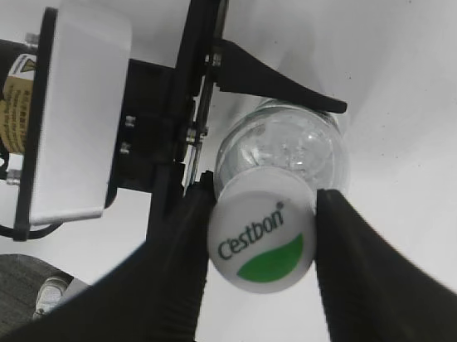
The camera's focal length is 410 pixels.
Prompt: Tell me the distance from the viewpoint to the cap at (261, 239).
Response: 0.115 m

